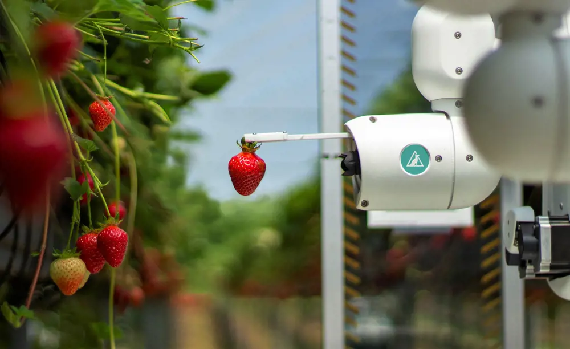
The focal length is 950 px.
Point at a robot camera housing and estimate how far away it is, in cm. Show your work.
Location: (415, 163)
Opposite edges: (344, 154), (499, 175)
Size in the image = sqrt((499 - 344)**2 + (175 - 154)**2) = 156 px
Actual size ~ 13.2 cm
Distance from the camera = focal length * actual size / size in the image = 950 * 13.2 / 156 = 80.4 cm
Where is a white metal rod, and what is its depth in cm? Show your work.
Location: (291, 137)
Opposite edges: (243, 137), (350, 136)
Size in the image = sqrt((350 - 243)**2 + (137 - 136)**2) = 107 px
Actual size ~ 8.9 cm
Distance from the camera = focal length * actual size / size in the image = 950 * 8.9 / 107 = 79.0 cm
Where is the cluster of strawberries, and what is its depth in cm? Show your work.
Location: (89, 258)
Opposite edges: (55, 283), (125, 232)
Size in the image = sqrt((125 - 55)**2 + (283 - 232)**2) = 87 px
Actual size ~ 6.9 cm
Distance from the camera = focal length * actual size / size in the image = 950 * 6.9 / 87 = 75.3 cm
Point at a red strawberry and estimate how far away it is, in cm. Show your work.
Location: (247, 169)
Opposite edges: (244, 195), (249, 143)
Size in the image = sqrt((249 - 244)**2 + (195 - 143)**2) = 52 px
Actual size ~ 4.5 cm
Distance from the camera = focal length * actual size / size in the image = 950 * 4.5 / 52 = 82.2 cm
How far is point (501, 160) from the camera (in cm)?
51.4
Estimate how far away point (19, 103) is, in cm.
42.5
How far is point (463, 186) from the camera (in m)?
0.81
